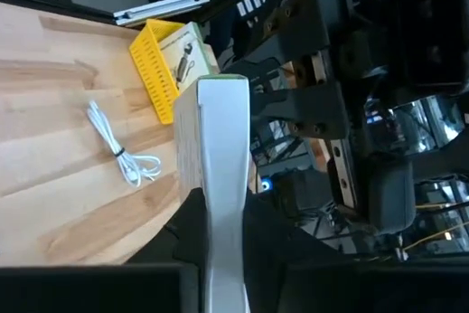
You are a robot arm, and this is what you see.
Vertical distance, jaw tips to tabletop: 8.5 inches
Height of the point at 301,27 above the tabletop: 10.0 inches
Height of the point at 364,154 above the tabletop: 10.2 inches
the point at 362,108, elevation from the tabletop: 10.4 inches
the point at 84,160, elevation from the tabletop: 0.0 inches
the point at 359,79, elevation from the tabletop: 10.6 inches
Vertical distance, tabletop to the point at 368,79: 10.7 inches
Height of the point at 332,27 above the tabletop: 10.5 inches
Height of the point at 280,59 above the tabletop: 9.4 inches
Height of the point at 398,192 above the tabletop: 10.5 inches
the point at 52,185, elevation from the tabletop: 0.0 inches
